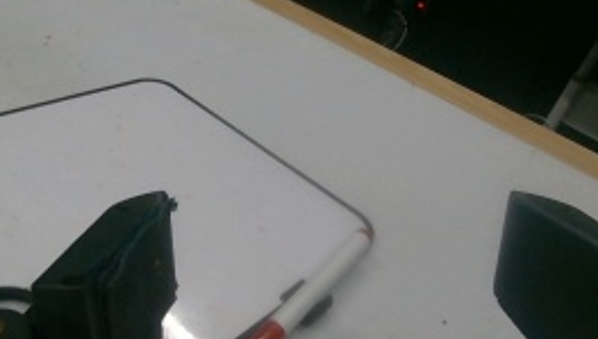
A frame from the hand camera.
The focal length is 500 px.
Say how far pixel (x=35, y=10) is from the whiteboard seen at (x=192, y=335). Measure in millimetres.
346
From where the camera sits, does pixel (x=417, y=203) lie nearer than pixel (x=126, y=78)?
Yes
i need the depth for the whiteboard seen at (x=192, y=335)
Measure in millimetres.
194
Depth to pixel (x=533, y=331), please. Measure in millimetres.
87
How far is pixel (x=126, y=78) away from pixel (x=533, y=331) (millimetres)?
331
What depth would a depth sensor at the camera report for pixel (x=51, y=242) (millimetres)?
218
